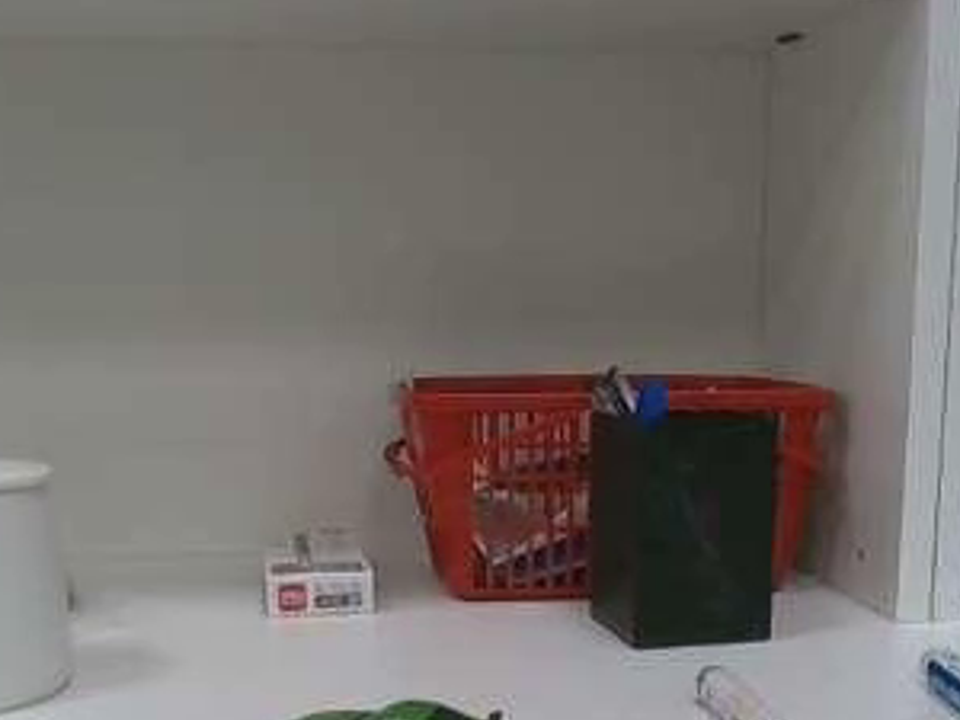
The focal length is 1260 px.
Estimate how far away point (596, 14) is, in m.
0.709
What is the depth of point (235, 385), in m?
0.824
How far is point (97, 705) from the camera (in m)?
0.520
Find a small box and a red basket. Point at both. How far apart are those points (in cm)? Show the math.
Small box: pixel (318, 574), depth ≈ 67.1 cm
Red basket: pixel (491, 446), depth ≈ 66.7 cm
Gap in the image plane ≈ 11.5 cm
Depth gap = 67.1 - 66.7 = 0.4 cm
Distance = sqrt(gap in the image plane^2 + depth gap^2) = sqrt(11.5^2 + 0.4^2) = 11.5 cm
